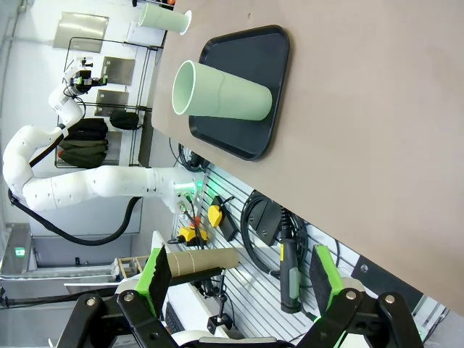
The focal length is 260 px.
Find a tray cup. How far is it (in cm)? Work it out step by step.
Location: (221, 91)
Edge pixels: (220, 118), (224, 71)
Size in pixels = sqrt((224 - 220)**2 + (118 - 71)**2) = 47 px
Actual size ~ 7.6 cm
Distance = focal length * actual size / size in pixels = 260 * 7.6 / 47 = 42.0 cm
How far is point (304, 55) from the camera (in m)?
0.388
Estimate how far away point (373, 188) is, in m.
0.300
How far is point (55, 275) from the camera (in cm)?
302.8
